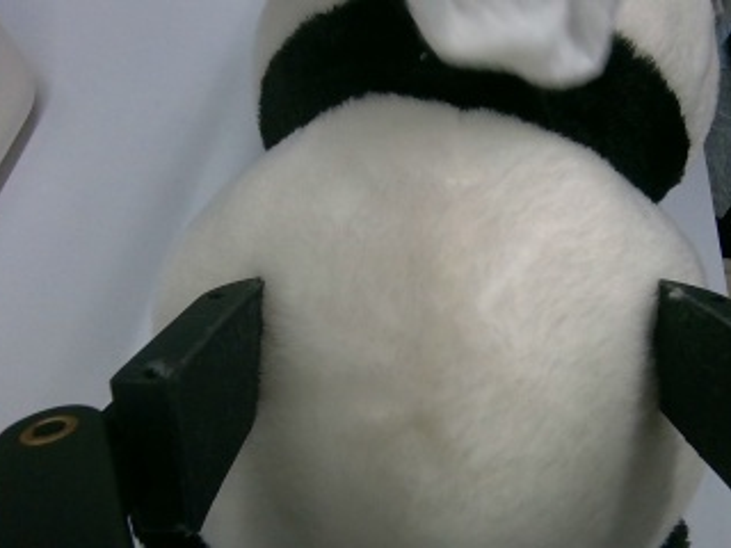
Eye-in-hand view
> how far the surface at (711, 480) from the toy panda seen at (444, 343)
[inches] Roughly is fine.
Roughly 6 in.
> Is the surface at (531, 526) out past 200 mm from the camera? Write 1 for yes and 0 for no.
0
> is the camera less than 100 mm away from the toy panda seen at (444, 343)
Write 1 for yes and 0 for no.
1
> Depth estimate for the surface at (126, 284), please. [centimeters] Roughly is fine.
22 cm, roughly.
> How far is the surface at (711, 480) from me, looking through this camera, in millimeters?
170 mm from the camera.
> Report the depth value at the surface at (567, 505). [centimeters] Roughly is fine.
Depth: 7 cm.
